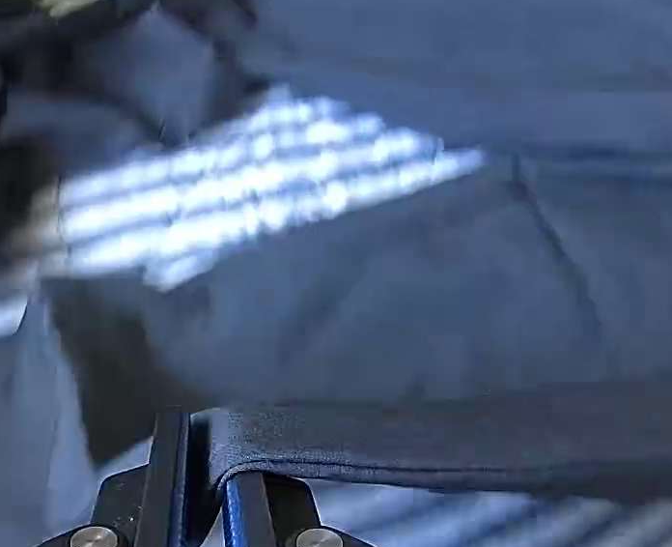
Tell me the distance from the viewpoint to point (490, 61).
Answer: 36.3 centimeters
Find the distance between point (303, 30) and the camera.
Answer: 36.1 centimeters
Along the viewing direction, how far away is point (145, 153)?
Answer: 33.2 centimeters
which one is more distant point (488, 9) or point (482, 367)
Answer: point (488, 9)
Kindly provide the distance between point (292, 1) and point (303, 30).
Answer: 2.5 centimeters
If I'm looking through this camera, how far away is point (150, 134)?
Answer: 33.4 centimeters
